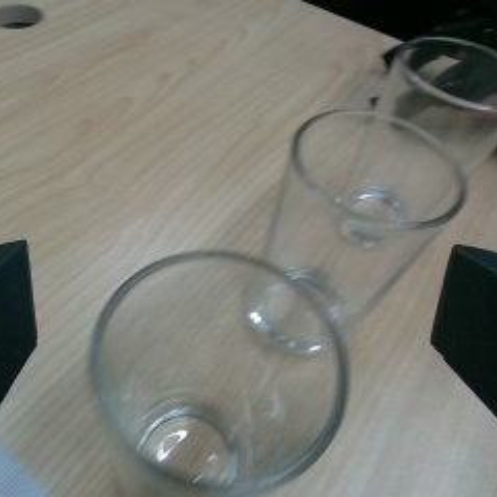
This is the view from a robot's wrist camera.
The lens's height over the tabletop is 211 millimetres.
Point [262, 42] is 0 millimetres above the tabletop.
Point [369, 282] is 75 millimetres above the tabletop.
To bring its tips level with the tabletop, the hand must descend 118 millimetres.
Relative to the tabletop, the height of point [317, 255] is 83 millimetres.
